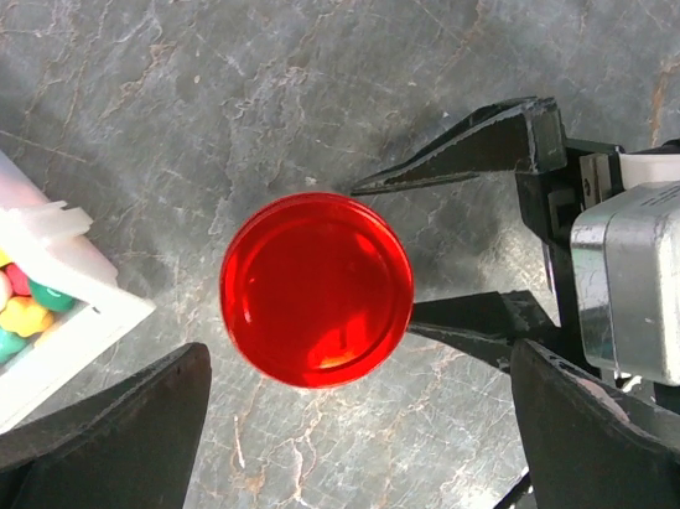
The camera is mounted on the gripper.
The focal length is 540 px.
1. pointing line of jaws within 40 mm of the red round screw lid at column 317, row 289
Yes
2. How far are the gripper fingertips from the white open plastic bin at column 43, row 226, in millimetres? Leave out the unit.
147
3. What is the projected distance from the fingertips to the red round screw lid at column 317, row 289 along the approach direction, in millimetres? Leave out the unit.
32
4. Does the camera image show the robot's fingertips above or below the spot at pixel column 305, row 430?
Above
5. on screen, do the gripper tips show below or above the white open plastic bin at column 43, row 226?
Below
